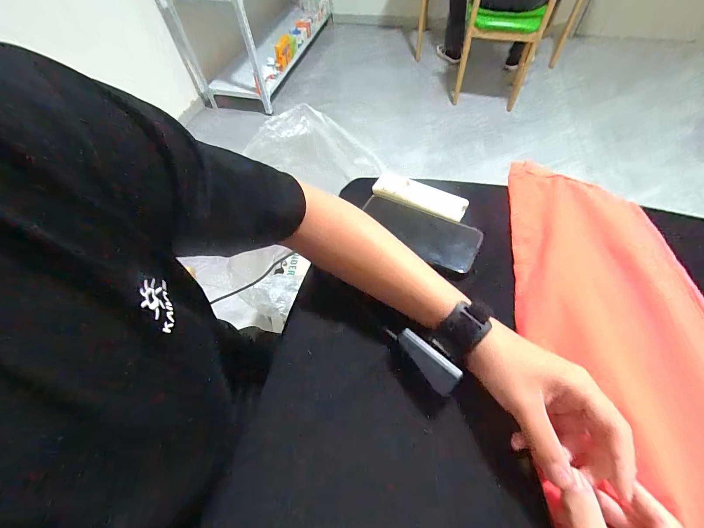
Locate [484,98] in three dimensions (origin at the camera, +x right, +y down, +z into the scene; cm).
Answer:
(82.8, -103.2, 195.7)

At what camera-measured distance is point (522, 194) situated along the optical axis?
1.467ft

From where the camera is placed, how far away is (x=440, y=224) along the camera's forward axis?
439 millimetres

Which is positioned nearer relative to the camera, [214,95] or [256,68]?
[256,68]

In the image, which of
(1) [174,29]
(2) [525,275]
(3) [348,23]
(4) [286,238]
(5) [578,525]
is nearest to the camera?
(5) [578,525]

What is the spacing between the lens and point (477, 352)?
284 mm

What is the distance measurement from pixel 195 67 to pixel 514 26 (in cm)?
169.4

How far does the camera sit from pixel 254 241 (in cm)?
33.2

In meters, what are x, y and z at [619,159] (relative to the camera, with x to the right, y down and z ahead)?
(1.383, -0.540, 1.617)

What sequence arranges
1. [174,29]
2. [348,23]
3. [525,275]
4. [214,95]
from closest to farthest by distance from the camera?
[525,275] → [174,29] → [214,95] → [348,23]

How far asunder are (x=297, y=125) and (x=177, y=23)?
1629 mm

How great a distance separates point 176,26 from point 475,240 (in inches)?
75.71

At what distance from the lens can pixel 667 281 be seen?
0.368m

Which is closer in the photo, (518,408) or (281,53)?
(518,408)

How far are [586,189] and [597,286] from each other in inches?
5.99

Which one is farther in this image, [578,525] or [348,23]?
[348,23]

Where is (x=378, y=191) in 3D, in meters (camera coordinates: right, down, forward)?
(0.038, -0.106, 0.456)

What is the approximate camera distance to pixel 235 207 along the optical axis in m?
0.290

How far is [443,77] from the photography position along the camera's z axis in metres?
2.047

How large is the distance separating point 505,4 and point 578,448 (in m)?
2.254

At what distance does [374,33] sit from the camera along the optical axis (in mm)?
2102

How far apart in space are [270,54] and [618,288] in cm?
208.1

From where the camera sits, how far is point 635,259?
0.387 metres
